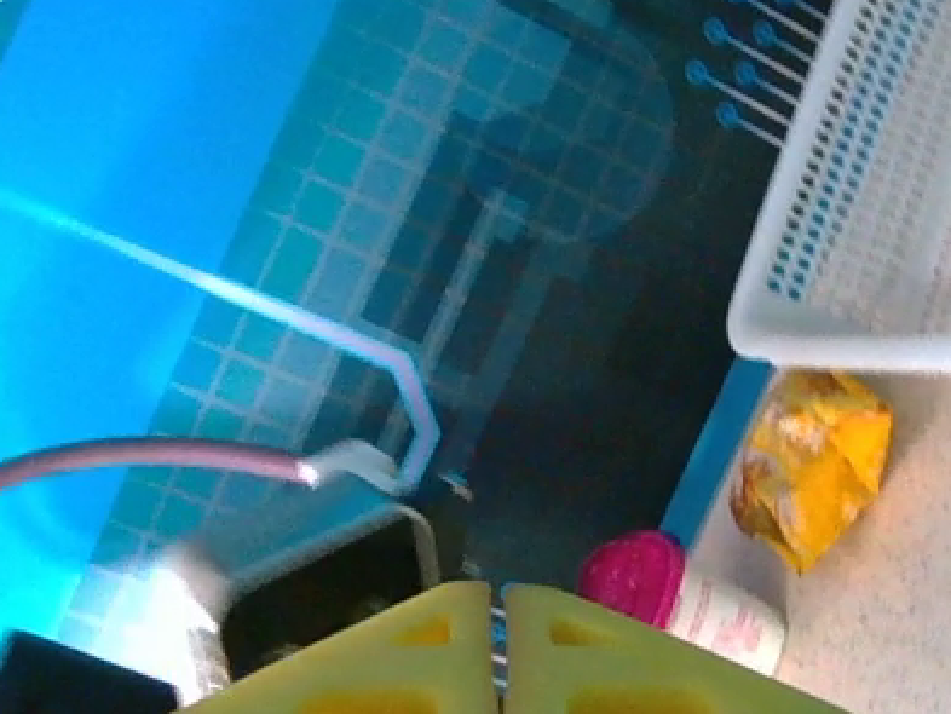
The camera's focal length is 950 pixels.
To list the pink-lidded cup ahead of the yellow snack packet at [811, 456] when naming things across the image from one edge to the other, which edge, right or left, do you begin at?
Answer:
left
Would a gripper nudging the pink-lidded cup straight to the image's closest side edge push it left or right?
Answer:
right
